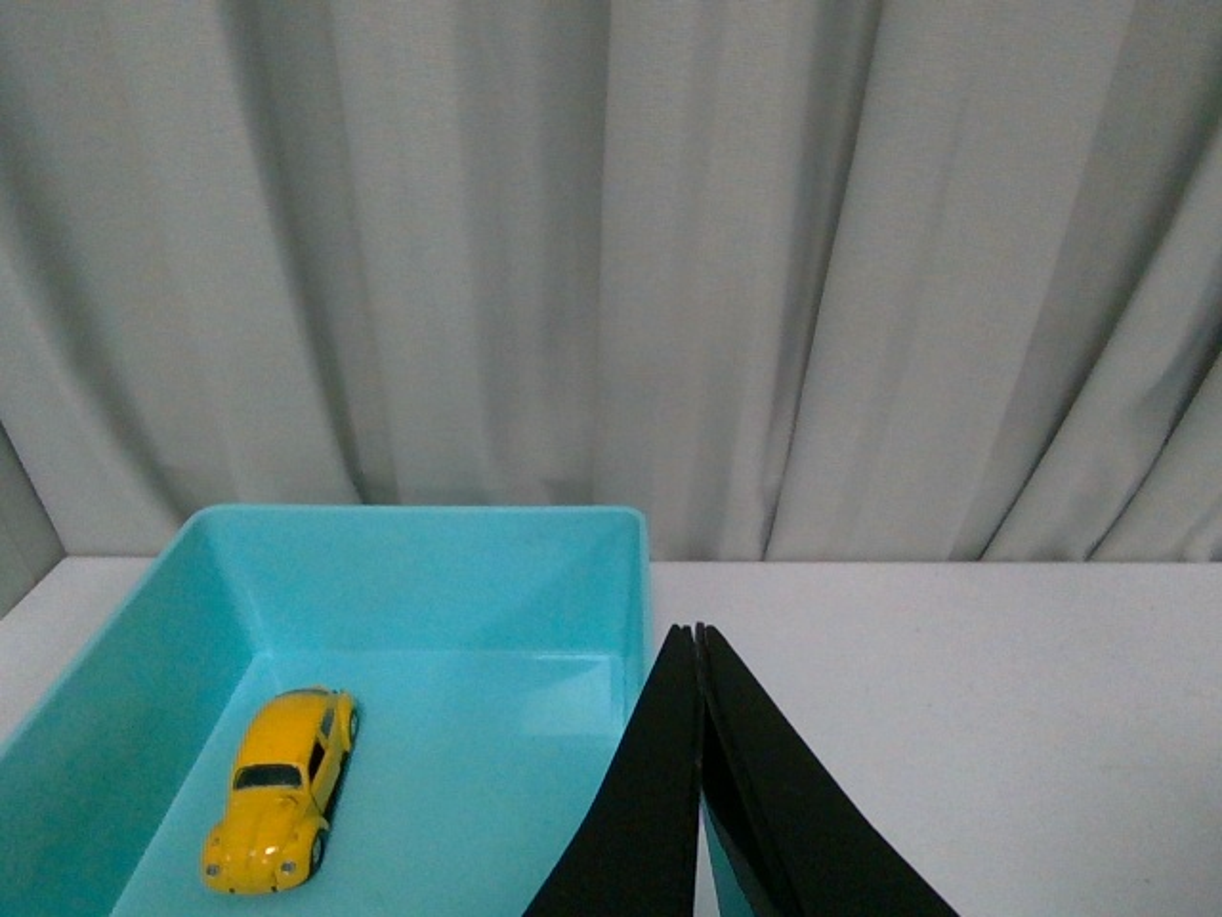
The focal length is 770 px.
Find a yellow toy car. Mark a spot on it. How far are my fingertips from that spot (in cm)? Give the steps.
Where the fingertips would meet: at (677, 630), depth ≈ 10.2 cm
Yellow toy car: at (283, 789), depth ≈ 34.0 cm
Ahead = object depth - fingertip depth = 34.0 - 10.2 = 23.8 cm
Right of the fingertips ≈ -15.6 cm
Down from the fingertips ≈ 12.2 cm
Straight-line distance = sqrt(ahead^2 + right^2 + down^2) = sqrt(23.8^2 + (-15.6)^2 + 12.2^2) = 31.0 cm
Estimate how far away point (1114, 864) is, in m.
0.362
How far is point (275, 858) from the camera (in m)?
0.321
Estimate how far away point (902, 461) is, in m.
0.482
